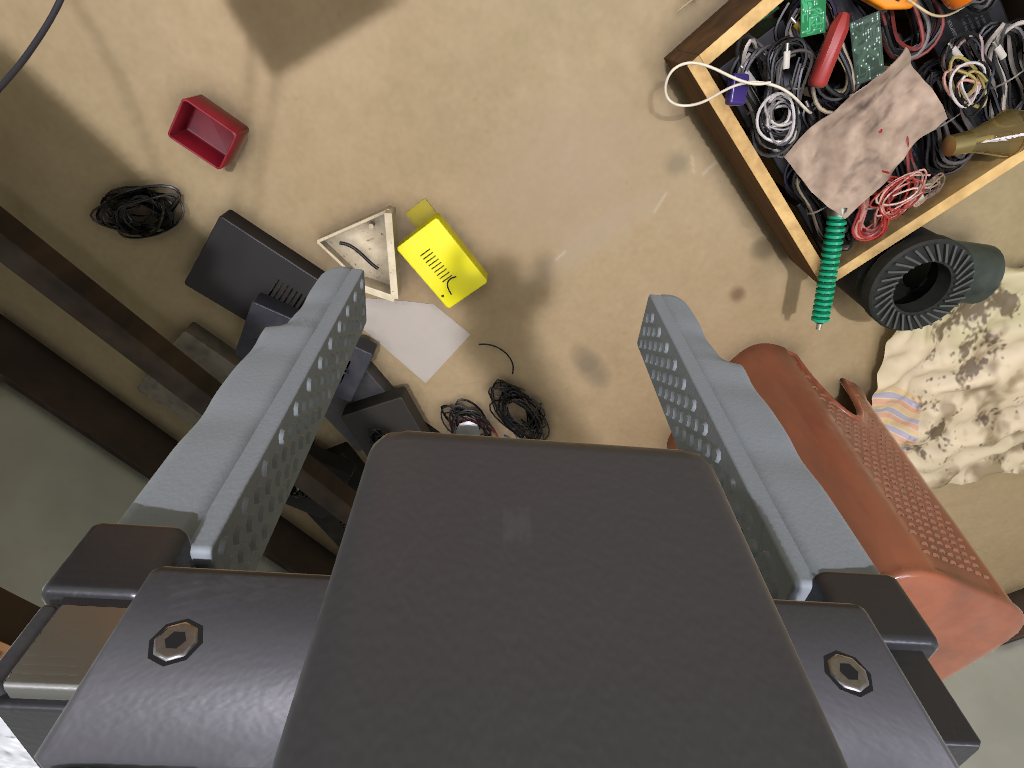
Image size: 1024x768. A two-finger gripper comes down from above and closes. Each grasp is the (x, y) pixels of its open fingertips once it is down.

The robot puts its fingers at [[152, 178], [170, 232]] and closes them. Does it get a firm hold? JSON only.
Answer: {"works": true}

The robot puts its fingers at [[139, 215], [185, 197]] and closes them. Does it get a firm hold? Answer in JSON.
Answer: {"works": false, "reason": "finger_hits_object"}

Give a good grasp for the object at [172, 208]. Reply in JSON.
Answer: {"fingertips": [[127, 179], [153, 239]]}

